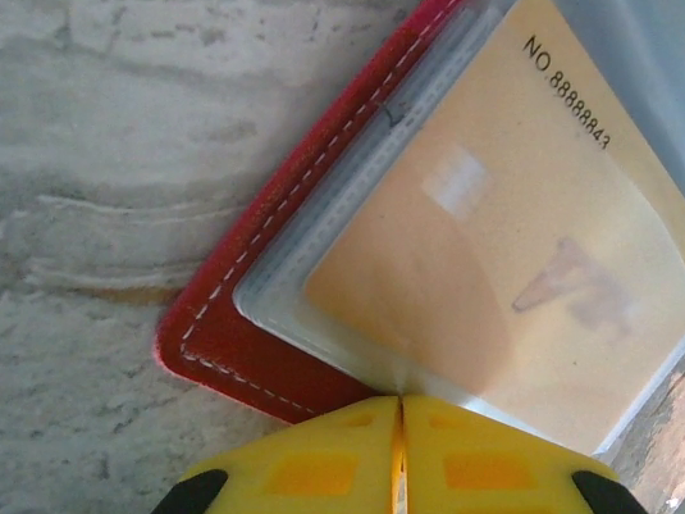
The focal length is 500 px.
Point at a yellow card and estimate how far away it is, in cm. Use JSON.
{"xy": [528, 257], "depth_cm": 8.9}
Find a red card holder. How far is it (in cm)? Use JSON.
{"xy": [206, 344], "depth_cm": 7.1}
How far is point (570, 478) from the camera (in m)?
0.061
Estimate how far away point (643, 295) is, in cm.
10.5
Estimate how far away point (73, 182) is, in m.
0.059
